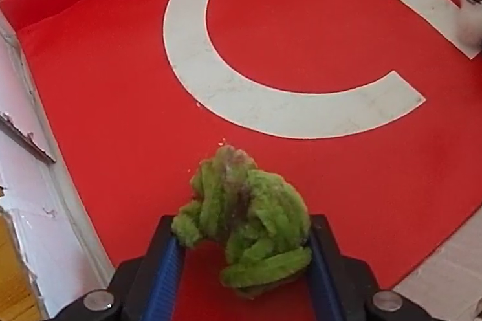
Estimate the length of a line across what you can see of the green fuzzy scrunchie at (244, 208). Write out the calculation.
True size: about 4.1 cm
Opposite edges: (194, 174), (298, 274)
Size in pixels = sqrt((298 - 194)^2 + (274 - 174)^2) = 144 px
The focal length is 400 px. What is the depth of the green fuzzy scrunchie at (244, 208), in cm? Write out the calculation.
Distance = focal length * true size / size in pixels = 400 * 4.1 / 144 = 11.4 cm
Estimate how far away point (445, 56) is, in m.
0.158
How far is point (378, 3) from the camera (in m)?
0.177
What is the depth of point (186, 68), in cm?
16.9
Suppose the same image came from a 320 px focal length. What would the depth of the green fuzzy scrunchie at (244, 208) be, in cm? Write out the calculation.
Distance = focal length * true size / size in pixels = 320 * 4.1 / 144 = 9.1 cm
